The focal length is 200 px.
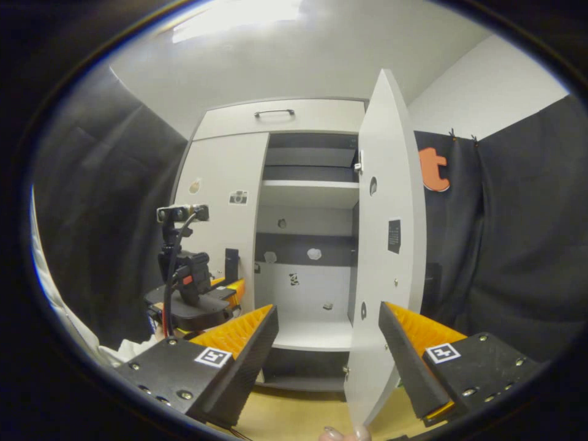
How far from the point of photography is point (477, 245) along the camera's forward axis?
0.54 m

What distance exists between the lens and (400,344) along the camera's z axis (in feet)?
0.26

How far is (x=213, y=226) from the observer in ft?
1.37

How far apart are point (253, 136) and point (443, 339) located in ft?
1.73

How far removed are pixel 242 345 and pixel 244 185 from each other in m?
0.38

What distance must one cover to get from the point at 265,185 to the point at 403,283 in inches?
15.25

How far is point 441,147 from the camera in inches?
25.11

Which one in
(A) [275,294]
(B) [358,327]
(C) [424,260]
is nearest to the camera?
(C) [424,260]

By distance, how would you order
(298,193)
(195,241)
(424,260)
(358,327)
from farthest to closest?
(298,193) > (195,241) > (358,327) > (424,260)

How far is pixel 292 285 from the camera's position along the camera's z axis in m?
0.64

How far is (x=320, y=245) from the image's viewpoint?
2.133ft

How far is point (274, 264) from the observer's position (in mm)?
662

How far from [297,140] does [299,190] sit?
6.20 inches

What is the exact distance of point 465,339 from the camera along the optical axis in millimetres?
49

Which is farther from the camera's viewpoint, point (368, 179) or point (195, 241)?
point (195, 241)

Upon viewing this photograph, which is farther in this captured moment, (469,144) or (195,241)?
(469,144)

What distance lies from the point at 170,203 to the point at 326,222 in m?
0.49

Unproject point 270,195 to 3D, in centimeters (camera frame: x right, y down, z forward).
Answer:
(-6.7, -8.0, 54.1)

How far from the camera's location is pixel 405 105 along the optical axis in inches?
6.42

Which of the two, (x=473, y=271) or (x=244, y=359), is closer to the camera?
(x=244, y=359)

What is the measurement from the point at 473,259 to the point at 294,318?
2.548 feet

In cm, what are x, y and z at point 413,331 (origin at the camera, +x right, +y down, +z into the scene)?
(6.9, 7.7, 8.3)

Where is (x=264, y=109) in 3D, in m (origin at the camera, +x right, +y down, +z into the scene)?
(-0.095, -0.349, 0.461)
